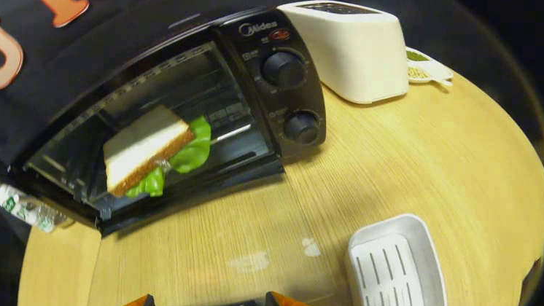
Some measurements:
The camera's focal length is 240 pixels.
- What's the distance between the point at (378, 191) and the point at (322, 247)? (in cm) Answer in JSON.
- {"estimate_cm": 9.5}
- Find the distance between the point at (378, 191) and the camera. (in cm) Answer in JSON.
- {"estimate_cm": 24.7}
- Could you work out the distance between the point at (108, 83) and the point at (214, 264)? (in cm) Answer in JSON.
- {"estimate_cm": 23.0}
- Distance of the point at (108, 83) from the lens? (in cm) Answer in JSON.
- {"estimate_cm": 15.7}
- How far does the camera sit from the point at (214, 264)? (in cm) Answer in JSON.
- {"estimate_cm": 22.3}
- What's the depth to the point at (144, 72)? (in cm) Answer in JSON.
- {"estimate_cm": 16.4}
